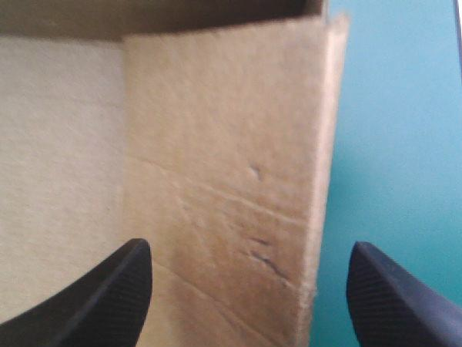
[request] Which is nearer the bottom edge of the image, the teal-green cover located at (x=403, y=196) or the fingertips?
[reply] the fingertips
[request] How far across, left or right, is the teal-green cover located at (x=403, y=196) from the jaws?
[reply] 3.1 inches to the right
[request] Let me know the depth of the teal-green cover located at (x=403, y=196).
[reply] 7.8 inches
